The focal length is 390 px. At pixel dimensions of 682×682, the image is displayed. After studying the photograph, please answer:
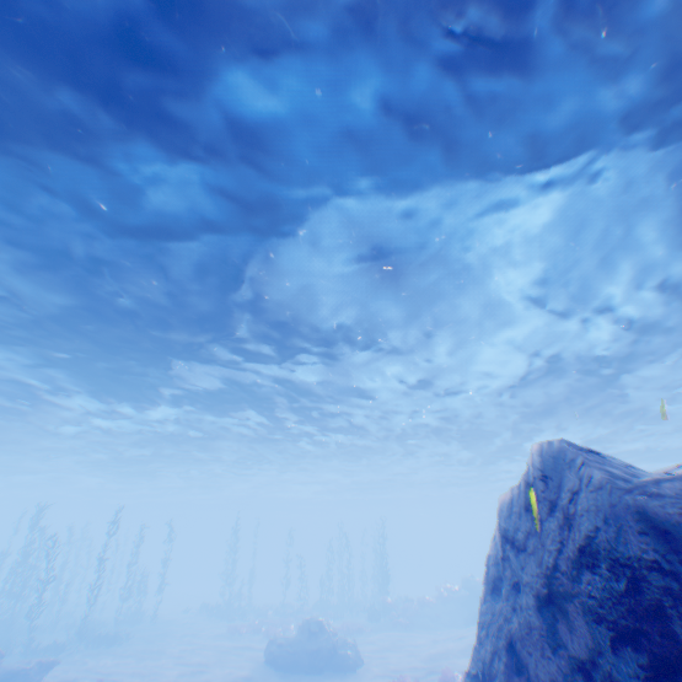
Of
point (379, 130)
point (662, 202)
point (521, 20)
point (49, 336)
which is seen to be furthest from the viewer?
point (49, 336)

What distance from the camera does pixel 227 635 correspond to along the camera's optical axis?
1143 inches

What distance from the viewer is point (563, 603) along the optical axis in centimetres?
476

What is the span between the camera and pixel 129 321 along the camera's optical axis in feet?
47.8

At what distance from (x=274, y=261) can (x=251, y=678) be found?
67.2ft

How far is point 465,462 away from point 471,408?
55.5 ft

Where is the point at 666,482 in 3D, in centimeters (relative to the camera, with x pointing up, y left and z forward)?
(-158, -367, 445)

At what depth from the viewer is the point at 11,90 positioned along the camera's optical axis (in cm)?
706

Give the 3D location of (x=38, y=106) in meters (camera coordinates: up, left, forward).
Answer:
(4.44, 5.70, 7.32)

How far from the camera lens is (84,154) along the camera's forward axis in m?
8.23

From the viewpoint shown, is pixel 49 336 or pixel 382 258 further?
pixel 49 336

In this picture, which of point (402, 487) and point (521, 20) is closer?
point (521, 20)

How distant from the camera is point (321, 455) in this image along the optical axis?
1396 inches

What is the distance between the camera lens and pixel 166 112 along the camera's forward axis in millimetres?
7368

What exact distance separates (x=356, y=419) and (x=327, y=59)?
70.1 ft

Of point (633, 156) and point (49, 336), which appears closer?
point (633, 156)

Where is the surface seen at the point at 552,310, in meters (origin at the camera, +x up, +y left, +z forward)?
(1.08, -7.29, 13.41)

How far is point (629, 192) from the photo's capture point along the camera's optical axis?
8.85 metres

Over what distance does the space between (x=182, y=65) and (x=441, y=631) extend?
37.9 metres

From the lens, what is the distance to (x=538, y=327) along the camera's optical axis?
570 inches

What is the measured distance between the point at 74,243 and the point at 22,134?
3415 millimetres

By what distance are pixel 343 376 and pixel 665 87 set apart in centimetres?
1485

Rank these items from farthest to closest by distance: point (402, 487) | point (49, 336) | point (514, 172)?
1. point (402, 487)
2. point (49, 336)
3. point (514, 172)
